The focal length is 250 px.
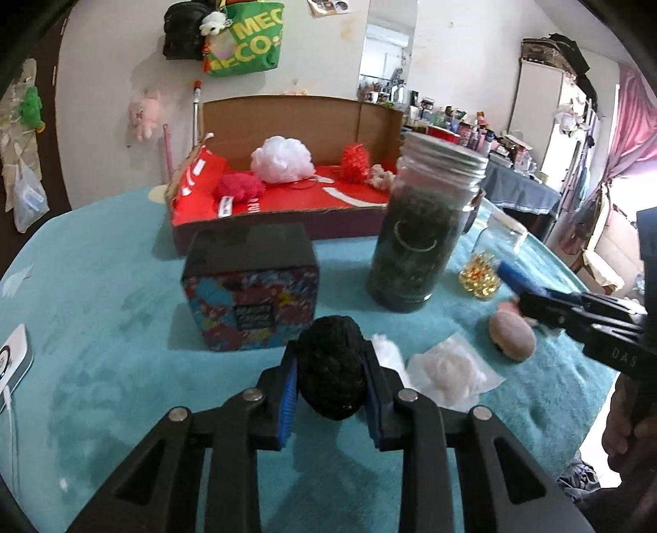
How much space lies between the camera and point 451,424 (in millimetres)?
67

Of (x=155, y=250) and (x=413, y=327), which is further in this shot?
(x=155, y=250)

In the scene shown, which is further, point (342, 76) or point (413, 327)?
point (342, 76)

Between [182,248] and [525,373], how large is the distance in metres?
0.32

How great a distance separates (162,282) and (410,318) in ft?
0.69

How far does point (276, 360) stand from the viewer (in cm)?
15.1

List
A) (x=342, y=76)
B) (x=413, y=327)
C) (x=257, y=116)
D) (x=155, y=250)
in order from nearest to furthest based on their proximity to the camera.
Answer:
1. (x=413, y=327)
2. (x=155, y=250)
3. (x=257, y=116)
4. (x=342, y=76)

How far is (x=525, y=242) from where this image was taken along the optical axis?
342mm

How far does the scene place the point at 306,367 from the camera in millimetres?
101

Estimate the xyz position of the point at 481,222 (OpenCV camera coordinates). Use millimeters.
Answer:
(263, -107, 367)

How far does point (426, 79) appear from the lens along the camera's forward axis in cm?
104.9

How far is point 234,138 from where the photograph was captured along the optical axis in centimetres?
36.3

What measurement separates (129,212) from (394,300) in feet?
1.27

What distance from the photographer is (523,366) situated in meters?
0.16

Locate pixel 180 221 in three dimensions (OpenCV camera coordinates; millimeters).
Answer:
(-132, -56, 192)

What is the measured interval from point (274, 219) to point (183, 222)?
84 millimetres

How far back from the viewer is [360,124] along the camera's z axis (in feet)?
1.34

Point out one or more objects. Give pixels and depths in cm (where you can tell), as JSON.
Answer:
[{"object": "patterned tin", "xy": [250, 287], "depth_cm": 11.9}, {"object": "black fuzzy pom-pom", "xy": [331, 371], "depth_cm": 9.6}, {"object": "teal fleece cover", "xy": [102, 287]}]
